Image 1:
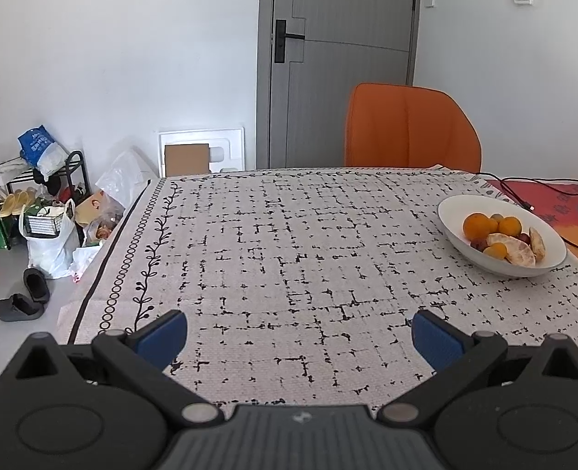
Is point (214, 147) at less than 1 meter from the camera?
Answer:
no
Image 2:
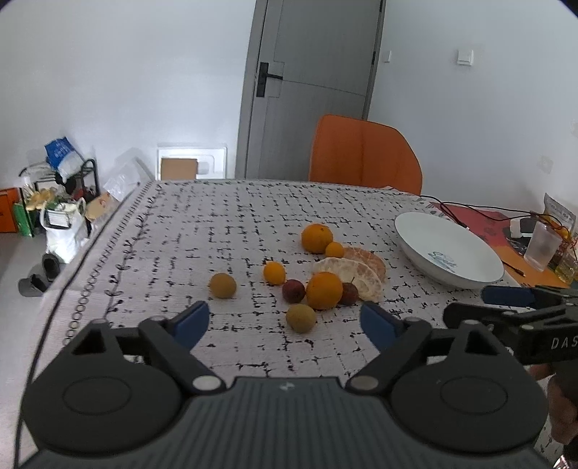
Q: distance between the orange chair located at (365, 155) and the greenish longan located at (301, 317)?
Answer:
about 0.82 meters
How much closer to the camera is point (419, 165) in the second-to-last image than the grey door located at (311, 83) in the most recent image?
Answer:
0.56 meters
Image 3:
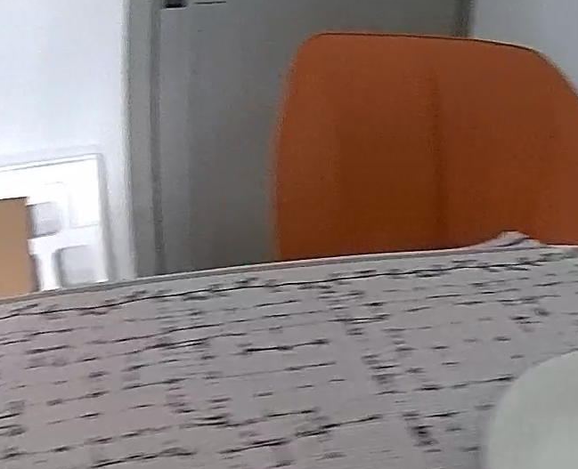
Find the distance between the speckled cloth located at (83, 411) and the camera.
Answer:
about 0.32 meters
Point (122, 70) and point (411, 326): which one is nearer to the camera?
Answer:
point (411, 326)
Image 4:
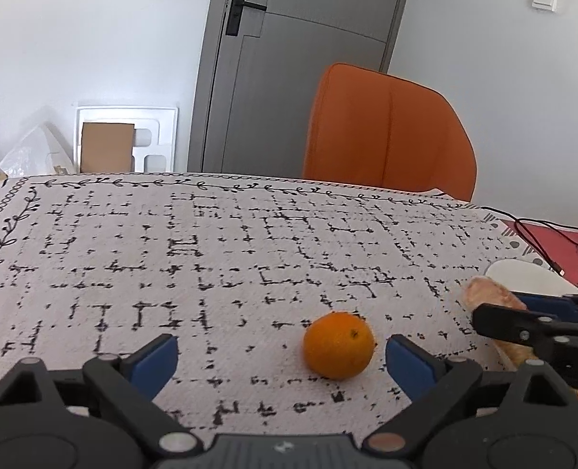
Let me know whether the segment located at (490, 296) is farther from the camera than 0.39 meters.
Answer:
no
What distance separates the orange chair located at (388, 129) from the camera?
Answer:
about 0.76 meters
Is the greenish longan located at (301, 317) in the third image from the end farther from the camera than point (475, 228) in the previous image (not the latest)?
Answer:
no
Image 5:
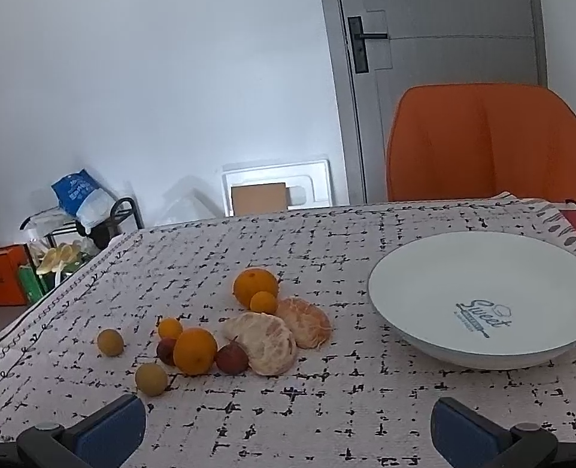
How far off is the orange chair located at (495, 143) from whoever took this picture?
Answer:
about 0.86 meters
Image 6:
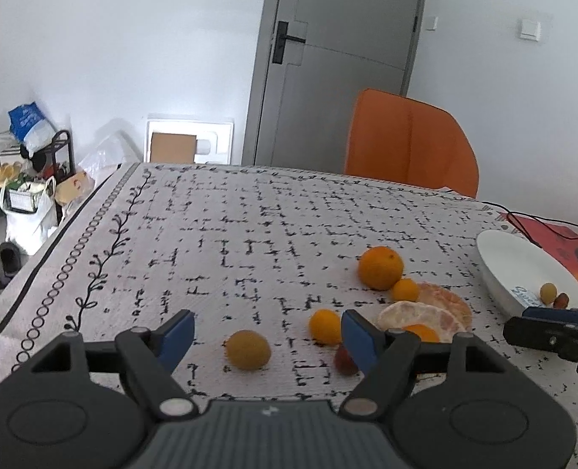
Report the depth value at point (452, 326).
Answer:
about 0.23 meters
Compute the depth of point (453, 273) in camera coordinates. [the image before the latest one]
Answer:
about 0.41 meters
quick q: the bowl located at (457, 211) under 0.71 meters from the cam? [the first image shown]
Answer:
yes
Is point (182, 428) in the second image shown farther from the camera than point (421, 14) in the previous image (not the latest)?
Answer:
no
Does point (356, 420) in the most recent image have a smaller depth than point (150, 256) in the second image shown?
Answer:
yes
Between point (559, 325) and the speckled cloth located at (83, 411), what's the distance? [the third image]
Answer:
about 0.30 meters
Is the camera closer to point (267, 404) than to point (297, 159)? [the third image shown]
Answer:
yes
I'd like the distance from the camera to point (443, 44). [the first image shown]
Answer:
about 1.40 meters
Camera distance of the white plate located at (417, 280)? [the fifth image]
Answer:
about 0.40 meters
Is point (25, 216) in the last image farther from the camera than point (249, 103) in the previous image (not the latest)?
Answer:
no
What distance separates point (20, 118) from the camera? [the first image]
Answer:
about 1.45 meters
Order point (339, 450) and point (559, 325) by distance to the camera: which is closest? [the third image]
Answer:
point (339, 450)
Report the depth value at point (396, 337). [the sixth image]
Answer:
about 0.10 meters
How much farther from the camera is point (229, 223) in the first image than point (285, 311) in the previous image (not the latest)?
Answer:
0.07 meters
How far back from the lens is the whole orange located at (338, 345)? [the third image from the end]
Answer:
about 0.19 meters
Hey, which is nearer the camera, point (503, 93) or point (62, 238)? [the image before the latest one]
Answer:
point (503, 93)
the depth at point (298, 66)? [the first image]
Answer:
about 1.64 meters
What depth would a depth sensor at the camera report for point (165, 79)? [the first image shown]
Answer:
about 1.56 meters
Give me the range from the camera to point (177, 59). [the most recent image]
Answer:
about 1.35 meters
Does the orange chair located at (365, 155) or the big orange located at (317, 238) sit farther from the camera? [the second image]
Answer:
the orange chair
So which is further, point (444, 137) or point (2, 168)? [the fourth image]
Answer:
point (2, 168)
